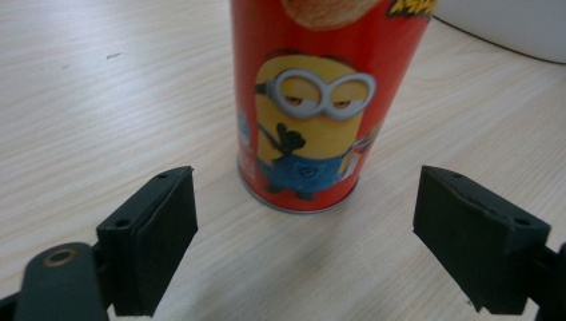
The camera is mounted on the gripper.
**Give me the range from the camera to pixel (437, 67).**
~239 mm

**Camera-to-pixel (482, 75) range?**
~236 mm

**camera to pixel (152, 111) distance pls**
~182 mm

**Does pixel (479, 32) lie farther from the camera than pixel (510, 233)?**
yes

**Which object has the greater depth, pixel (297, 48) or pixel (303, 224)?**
pixel (303, 224)

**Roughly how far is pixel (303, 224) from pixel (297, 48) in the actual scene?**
~89 mm

